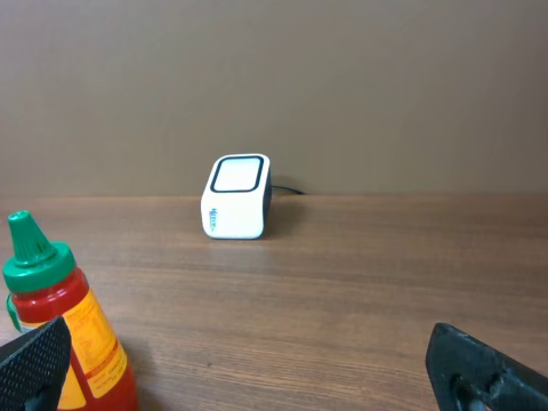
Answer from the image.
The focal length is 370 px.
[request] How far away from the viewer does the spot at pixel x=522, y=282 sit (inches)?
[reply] 15.4
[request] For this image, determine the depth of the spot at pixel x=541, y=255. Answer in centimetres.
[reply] 43.1
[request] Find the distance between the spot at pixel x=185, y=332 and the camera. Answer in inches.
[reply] 14.2
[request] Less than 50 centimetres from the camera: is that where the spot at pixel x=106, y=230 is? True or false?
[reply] False
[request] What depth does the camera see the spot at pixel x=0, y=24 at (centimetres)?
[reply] 61.0
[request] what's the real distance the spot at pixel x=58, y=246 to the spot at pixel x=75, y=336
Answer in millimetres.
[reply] 57
